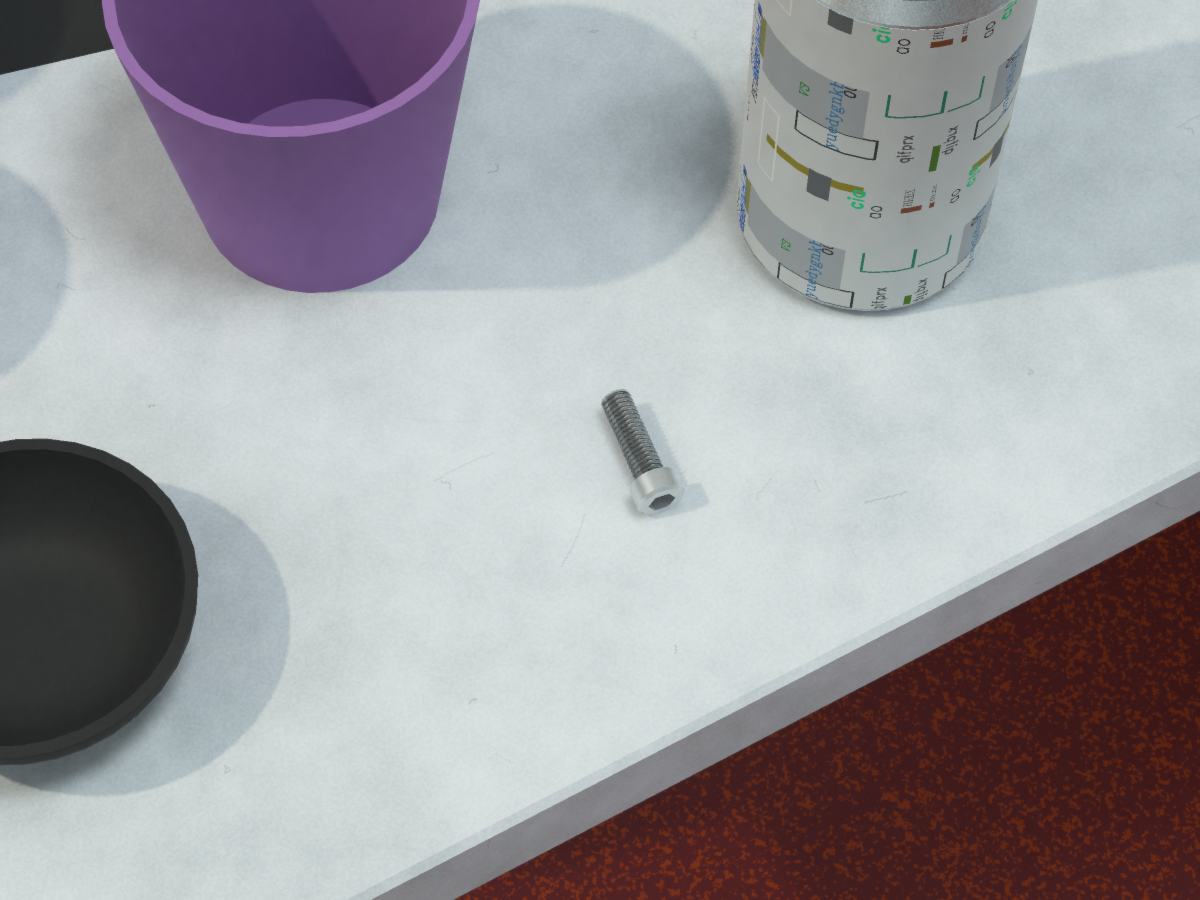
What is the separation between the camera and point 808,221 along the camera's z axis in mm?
674

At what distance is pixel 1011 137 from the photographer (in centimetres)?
73.3

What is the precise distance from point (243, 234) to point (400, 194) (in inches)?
1.65

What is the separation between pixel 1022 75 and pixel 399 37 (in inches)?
6.78

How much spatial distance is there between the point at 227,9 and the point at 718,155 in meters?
0.136

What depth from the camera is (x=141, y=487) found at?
25.39 inches

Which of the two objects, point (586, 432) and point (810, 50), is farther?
point (586, 432)

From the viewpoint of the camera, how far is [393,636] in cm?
65.5

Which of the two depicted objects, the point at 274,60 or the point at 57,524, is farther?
the point at 274,60

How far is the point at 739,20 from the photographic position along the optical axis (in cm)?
75.3

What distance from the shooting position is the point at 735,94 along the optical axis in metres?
0.739

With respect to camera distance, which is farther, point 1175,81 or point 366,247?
point 1175,81

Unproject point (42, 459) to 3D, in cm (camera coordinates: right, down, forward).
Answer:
(-13.4, 0.2, 65.3)

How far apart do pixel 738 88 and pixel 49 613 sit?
0.236m

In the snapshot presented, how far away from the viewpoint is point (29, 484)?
2.157 ft

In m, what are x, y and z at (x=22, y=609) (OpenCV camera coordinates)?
(-0.139, 0.038, 0.653)

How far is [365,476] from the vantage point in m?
0.678
